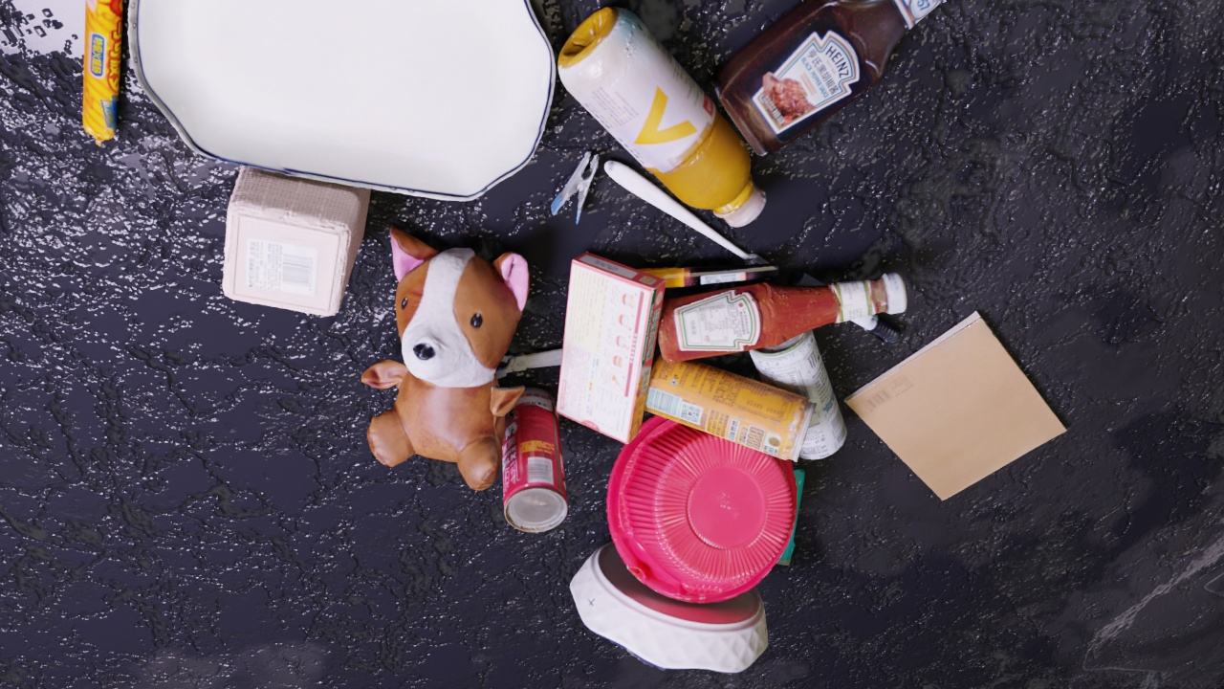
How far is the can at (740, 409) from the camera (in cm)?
77.6
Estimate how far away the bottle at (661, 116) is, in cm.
63.8
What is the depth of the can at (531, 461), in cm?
77.7
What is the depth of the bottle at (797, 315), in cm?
74.2
